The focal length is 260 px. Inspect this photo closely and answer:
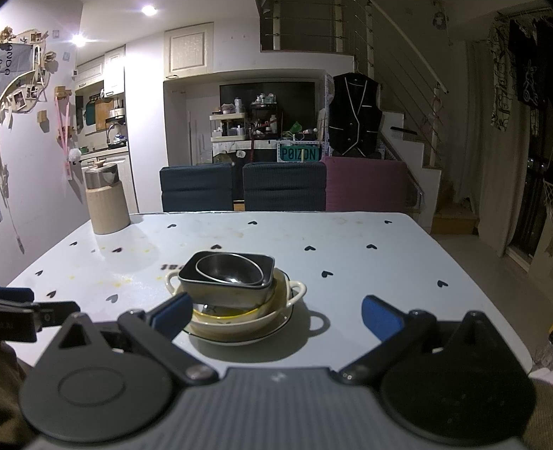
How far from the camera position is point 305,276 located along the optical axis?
0.519 metres

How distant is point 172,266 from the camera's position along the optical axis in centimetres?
55.6

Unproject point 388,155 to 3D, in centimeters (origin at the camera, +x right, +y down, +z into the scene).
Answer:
(97.5, -61.6, 208.3)

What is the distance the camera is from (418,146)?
6.649 feet

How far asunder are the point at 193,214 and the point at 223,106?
167.3cm

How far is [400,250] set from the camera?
0.601 metres

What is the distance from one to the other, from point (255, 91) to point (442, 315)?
243.0cm

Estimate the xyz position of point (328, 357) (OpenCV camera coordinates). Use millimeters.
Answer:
(74, 185, 329)

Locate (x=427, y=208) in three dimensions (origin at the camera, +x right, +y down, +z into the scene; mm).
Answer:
(1491, -174, 2277)

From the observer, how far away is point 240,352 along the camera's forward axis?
0.340m

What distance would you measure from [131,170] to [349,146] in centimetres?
204.1

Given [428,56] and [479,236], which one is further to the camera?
[479,236]

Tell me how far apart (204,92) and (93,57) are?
4.578 feet

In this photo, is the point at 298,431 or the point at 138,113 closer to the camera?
the point at 298,431

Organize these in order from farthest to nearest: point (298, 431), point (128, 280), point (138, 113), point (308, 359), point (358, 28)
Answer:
point (138, 113)
point (358, 28)
point (128, 280)
point (308, 359)
point (298, 431)

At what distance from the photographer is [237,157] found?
89.53 inches

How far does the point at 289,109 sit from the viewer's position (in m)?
2.321

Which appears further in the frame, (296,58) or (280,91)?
(280,91)

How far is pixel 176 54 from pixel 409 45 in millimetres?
2049

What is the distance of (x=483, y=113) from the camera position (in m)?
1.959

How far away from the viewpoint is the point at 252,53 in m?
1.808

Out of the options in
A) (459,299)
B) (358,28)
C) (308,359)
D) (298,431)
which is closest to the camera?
(298,431)

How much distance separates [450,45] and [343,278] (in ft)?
9.376
